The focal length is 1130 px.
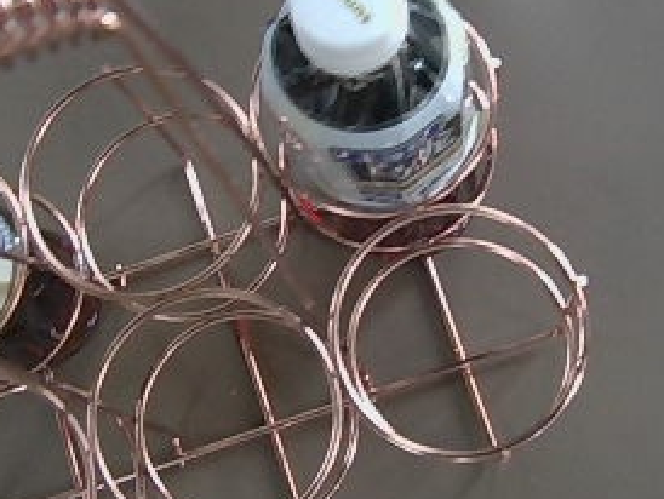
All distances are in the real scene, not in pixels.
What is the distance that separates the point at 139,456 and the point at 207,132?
0.157 metres

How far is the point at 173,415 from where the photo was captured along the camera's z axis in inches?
19.54

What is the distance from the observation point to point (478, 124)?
379 millimetres

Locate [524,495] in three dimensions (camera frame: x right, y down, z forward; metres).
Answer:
(0.081, 0.104, 0.470)

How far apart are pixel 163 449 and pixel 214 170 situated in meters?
0.127

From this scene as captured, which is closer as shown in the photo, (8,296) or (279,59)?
(279,59)

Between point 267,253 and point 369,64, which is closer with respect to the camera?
point 369,64

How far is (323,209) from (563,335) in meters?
0.133

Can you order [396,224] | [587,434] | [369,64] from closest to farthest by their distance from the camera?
1. [369,64]
2. [396,224]
3. [587,434]

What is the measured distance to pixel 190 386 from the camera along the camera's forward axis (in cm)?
49.8

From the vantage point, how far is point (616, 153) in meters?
0.496

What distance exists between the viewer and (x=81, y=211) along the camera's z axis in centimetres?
46.3

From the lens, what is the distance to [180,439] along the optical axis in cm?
49.3

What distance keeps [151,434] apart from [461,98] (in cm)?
23.5

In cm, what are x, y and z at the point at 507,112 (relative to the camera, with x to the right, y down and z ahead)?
(7.9, -6.2, 50.6)

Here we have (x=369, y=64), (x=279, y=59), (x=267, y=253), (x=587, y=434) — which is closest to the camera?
(x=369, y=64)

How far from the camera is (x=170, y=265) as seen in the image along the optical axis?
51.1 centimetres

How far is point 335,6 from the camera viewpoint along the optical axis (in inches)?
11.58

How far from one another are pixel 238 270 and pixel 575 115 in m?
0.166

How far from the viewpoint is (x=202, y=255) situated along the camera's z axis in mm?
510

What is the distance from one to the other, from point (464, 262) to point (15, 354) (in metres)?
0.191

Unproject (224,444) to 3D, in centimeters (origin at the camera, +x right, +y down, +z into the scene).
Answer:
(-4.6, 8.4, 48.8)

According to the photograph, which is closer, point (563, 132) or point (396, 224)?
point (396, 224)
